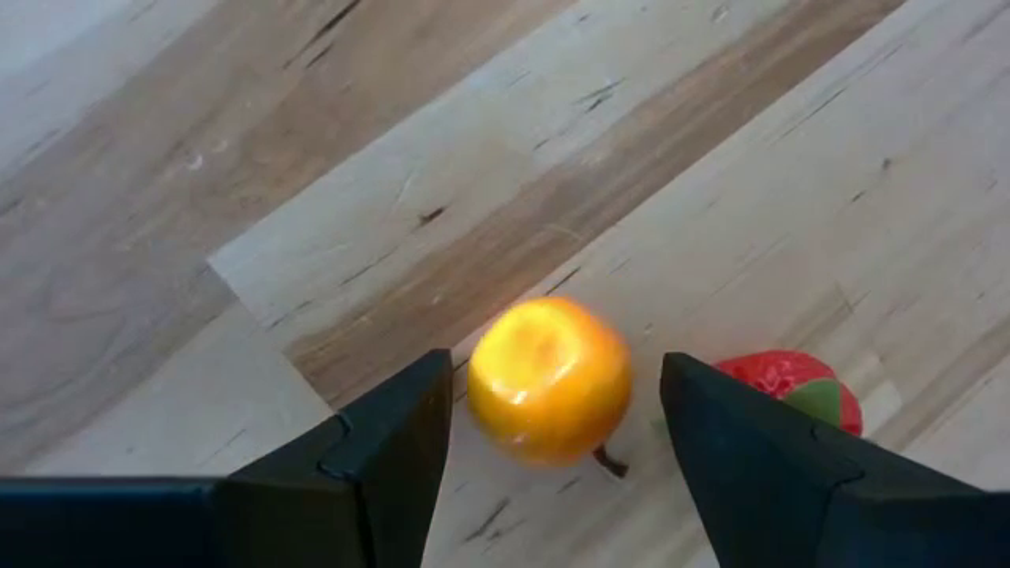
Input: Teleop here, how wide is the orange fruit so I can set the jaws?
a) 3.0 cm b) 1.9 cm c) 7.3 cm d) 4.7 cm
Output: a
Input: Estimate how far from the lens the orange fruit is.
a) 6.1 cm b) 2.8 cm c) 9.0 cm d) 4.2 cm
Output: c
